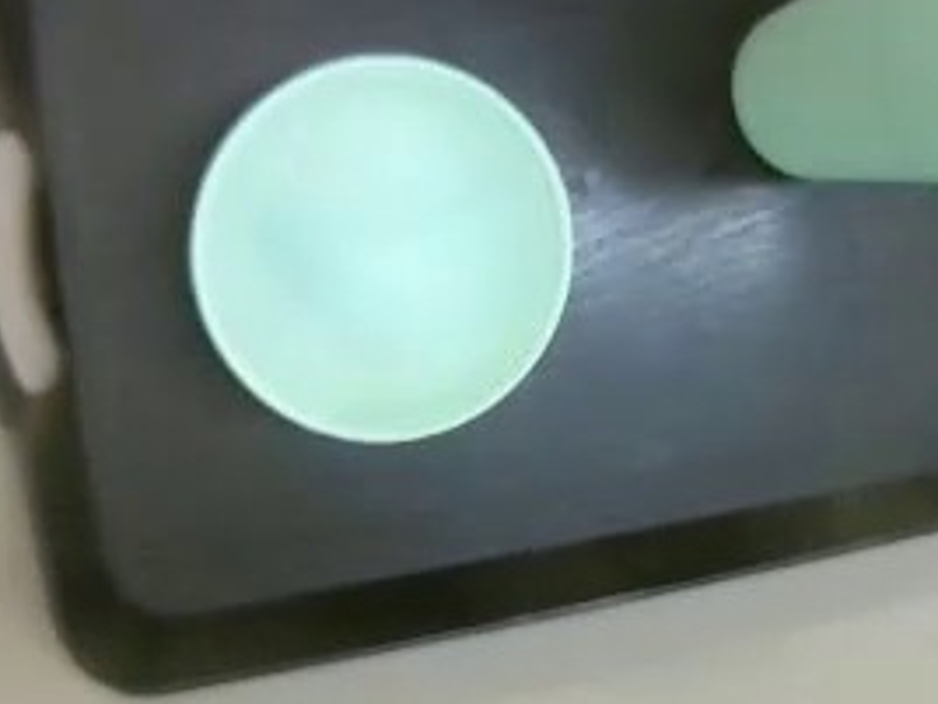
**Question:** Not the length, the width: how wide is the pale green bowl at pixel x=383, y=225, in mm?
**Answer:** 120 mm.

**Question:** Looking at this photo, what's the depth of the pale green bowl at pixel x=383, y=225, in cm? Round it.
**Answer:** 39 cm.

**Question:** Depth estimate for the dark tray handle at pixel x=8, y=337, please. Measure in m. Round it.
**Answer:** 0.37 m.

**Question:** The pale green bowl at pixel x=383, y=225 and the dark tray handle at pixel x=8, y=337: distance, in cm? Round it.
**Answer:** 13 cm.

